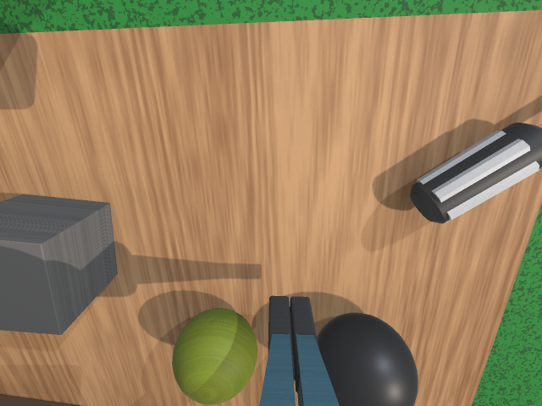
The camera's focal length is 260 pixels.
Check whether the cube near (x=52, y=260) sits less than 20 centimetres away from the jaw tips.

Yes.

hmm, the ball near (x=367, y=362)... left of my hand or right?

Right.

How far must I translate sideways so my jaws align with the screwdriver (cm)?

Right: 7.4 centimetres.

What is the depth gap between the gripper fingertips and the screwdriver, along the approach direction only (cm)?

0.5 centimetres.

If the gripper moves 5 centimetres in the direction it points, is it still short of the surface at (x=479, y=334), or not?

No.

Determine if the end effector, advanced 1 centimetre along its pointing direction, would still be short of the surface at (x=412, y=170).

Yes.

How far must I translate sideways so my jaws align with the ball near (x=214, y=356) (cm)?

Left: 3.3 centimetres.

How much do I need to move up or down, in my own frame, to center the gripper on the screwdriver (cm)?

Up: 6.1 centimetres.

